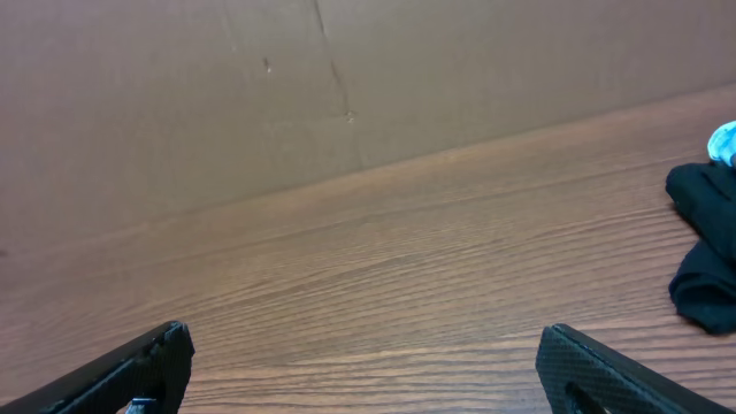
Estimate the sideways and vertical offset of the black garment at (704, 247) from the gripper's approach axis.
The in-plane displacement from the gripper axis to the black garment at (704, 247) amounts to 10.0 inches right and 2.9 inches down.

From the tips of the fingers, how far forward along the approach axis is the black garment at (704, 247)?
About 6.7 inches.

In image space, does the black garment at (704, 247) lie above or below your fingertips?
The black garment at (704, 247) appears above the fingertips in the camera image.

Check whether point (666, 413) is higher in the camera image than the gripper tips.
No.

